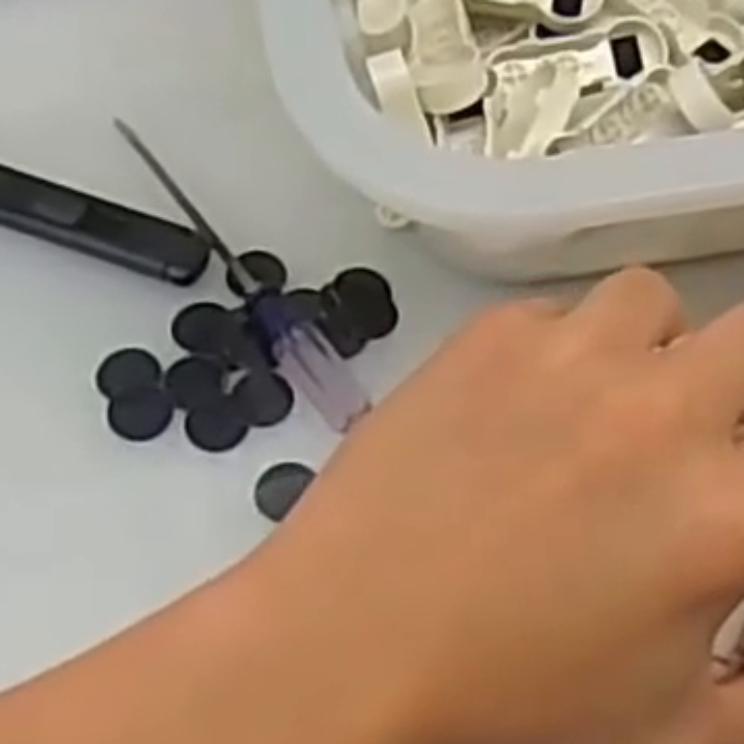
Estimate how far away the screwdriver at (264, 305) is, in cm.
35.6
